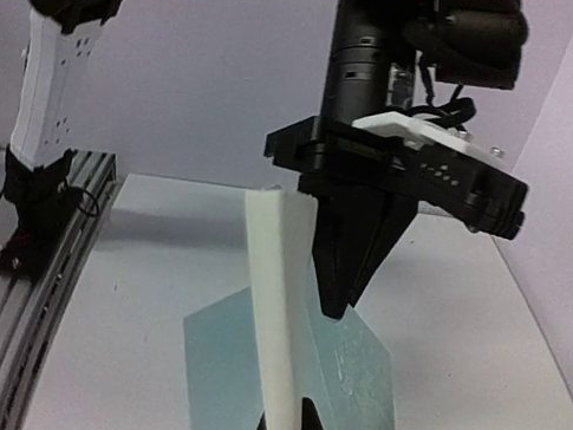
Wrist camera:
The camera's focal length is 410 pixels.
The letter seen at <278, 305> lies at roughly 64 millimeters from the camera.
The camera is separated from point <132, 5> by 519 millimeters.
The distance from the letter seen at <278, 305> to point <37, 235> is 554 millimeters.
